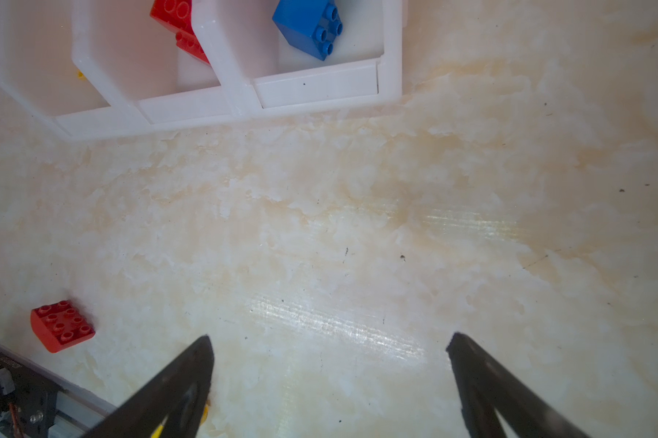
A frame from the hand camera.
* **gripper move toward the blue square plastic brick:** left: 1 centimetre, up: 12 centimetres and forward: 16 centimetres
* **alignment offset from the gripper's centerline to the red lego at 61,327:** left: 31 centimetres and down: 15 centimetres
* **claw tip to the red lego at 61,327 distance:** 37 centimetres
